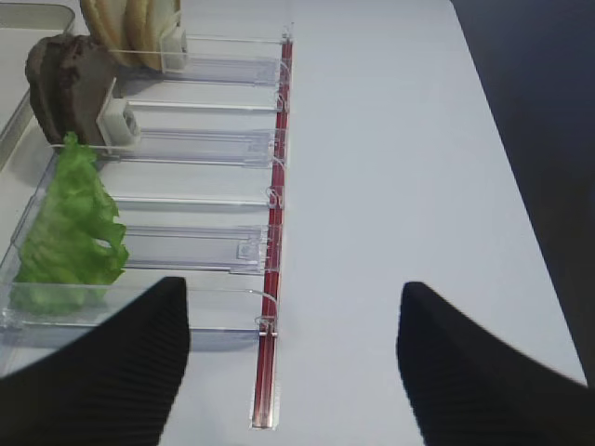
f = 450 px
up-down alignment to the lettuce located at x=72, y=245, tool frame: down by 5.3cm
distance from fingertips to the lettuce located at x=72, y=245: 20.4cm
